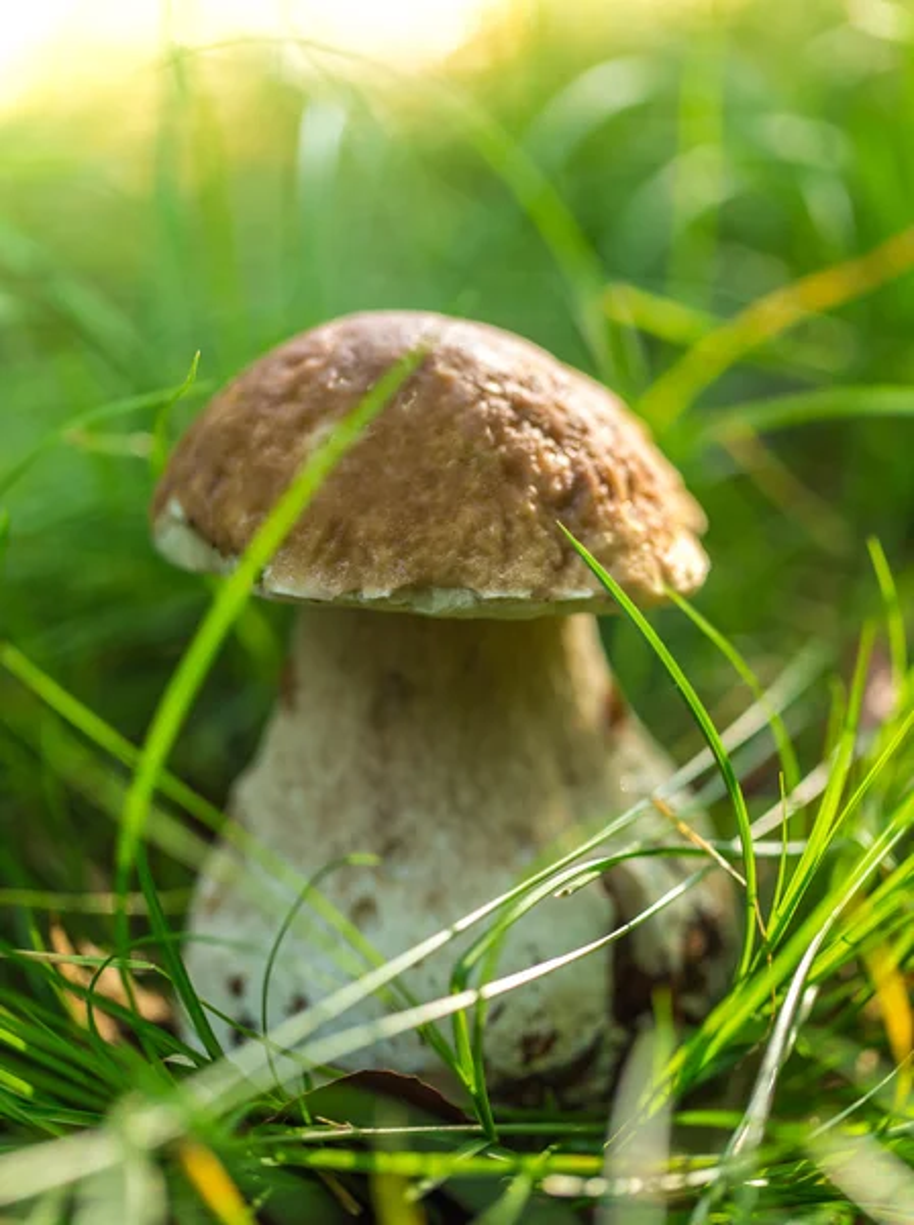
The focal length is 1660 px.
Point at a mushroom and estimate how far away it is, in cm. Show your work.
Position in the image: (447, 684)
Edges: (392, 317), (509, 1095)
Apparent size = sqrt((509 - 392)^2 + (1095 - 317)^2) = 787 px
True size: about 12.2 cm
Distance = focal length * true size / apparent size = 1660 * 12.2 / 787 = 25.7 cm
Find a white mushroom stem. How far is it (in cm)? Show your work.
Position in the image: (458, 834)
Edges: (278, 711), (698, 993)
Apparent size = sqrt((698 - 278)^2 + (993 - 711)^2) = 506 px
True size: about 8.2 cm
Distance = focal length * true size / apparent size = 1660 * 8.2 / 506 = 26.9 cm
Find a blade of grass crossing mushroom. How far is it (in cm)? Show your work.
Position in the image: (235, 605)
Edges: (121, 936), (419, 348)
Apparent size = sqrt((419 - 121)^2 + (936 - 348)^2) = 659 px
True size: about 7.6 cm
Distance = focal length * true size / apparent size = 1660 * 7.6 / 659 = 19.1 cm
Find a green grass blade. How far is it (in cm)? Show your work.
Position in the image: (706, 731)
Edges: (560, 523), (751, 960)
Apparent size = sqrt((751 - 560)^2 + (960 - 523)^2) = 477 px
True size: about 6.3 cm
Distance = focal length * true size / apparent size = 1660 * 6.3 / 477 = 21.9 cm
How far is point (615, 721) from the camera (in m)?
0.29
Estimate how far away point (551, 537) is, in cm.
23.6
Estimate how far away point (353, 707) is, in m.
0.28
